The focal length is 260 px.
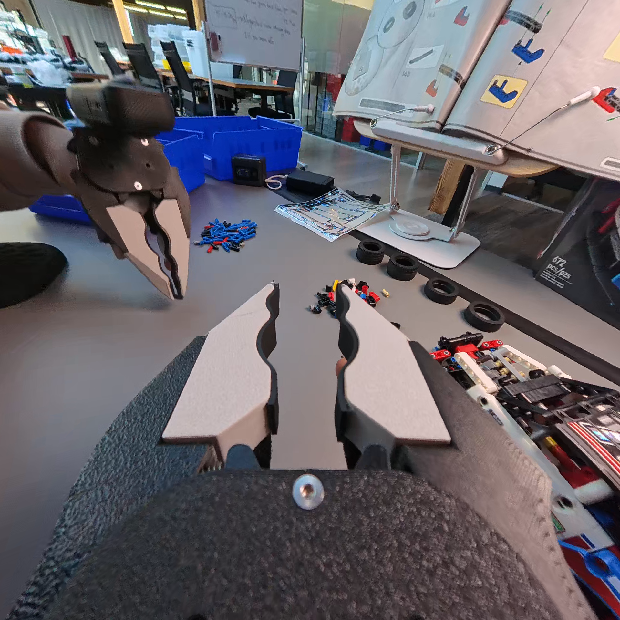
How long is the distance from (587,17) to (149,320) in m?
0.548

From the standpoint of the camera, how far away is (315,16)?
417.2 centimetres

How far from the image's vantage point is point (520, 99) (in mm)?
294

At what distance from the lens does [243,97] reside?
9.826 ft

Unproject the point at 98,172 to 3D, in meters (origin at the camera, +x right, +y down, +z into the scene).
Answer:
(-0.182, -0.119, 0.225)

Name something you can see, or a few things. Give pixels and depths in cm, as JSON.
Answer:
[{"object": "stand", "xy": [439, 143], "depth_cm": 36.1}, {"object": "sticker sheet", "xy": [330, 213], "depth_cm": 54.7}]

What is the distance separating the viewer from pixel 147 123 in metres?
0.182

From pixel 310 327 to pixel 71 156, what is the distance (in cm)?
29.0

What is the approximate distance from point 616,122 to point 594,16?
0.344ft

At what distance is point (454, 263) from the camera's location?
427mm

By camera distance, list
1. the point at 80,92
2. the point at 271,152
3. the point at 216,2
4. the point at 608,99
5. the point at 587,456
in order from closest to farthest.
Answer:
the point at 587,456, the point at 80,92, the point at 608,99, the point at 271,152, the point at 216,2

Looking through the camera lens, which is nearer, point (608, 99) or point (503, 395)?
point (503, 395)

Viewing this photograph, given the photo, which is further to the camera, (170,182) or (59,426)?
(170,182)

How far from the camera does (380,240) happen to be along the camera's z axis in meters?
0.468

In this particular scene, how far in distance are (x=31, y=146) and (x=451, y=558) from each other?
0.402 m

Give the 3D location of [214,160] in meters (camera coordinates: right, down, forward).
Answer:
(-0.223, -0.347, 0.606)

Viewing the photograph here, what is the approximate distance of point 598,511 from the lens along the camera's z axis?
0.474ft

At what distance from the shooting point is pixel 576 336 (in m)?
0.321
